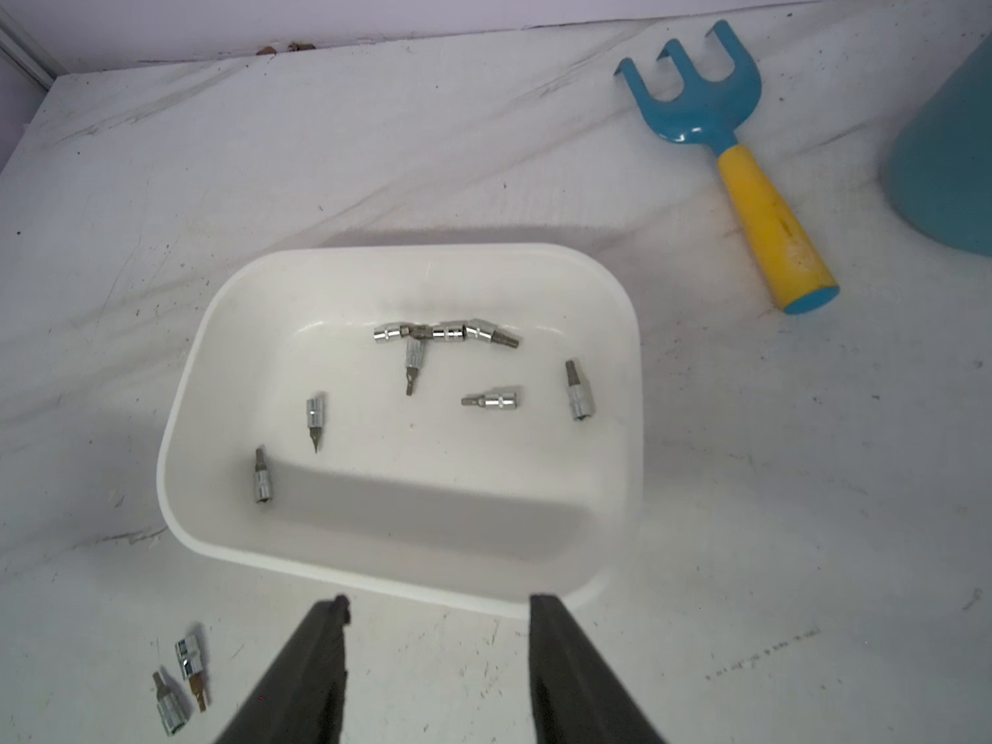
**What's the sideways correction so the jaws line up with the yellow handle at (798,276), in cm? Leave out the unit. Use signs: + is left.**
-19.1

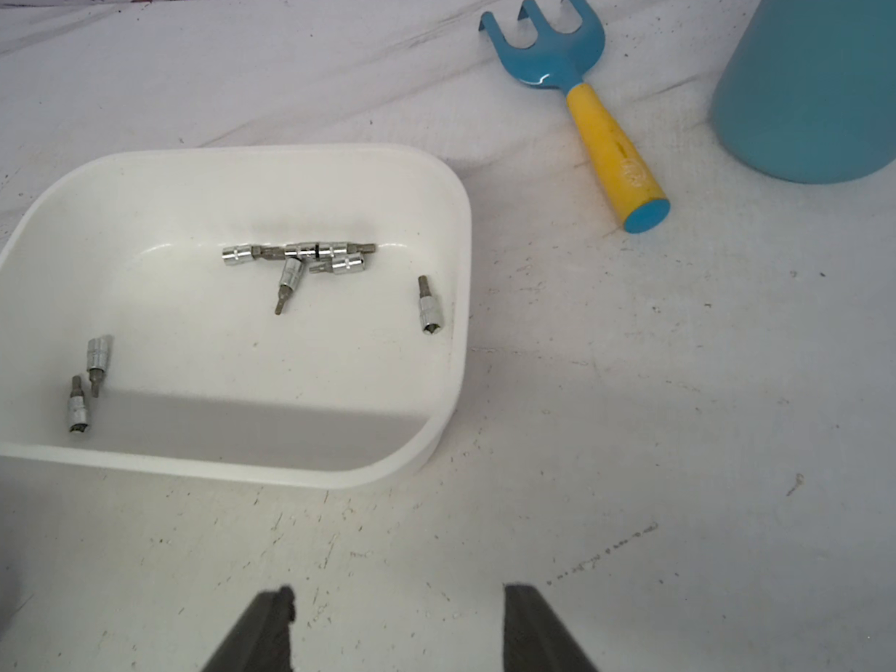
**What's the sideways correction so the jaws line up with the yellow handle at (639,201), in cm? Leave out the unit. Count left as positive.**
-13.2

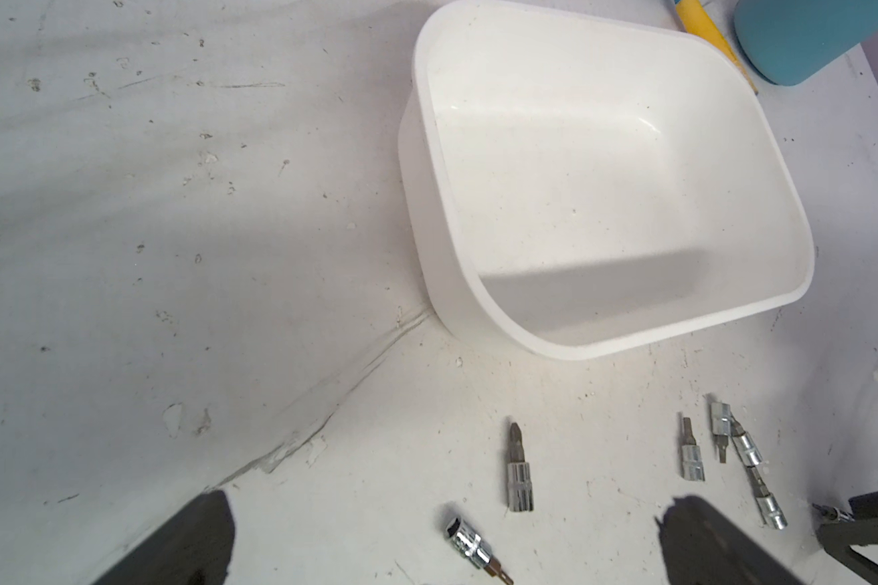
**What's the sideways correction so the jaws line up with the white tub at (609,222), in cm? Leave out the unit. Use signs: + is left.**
-10.2

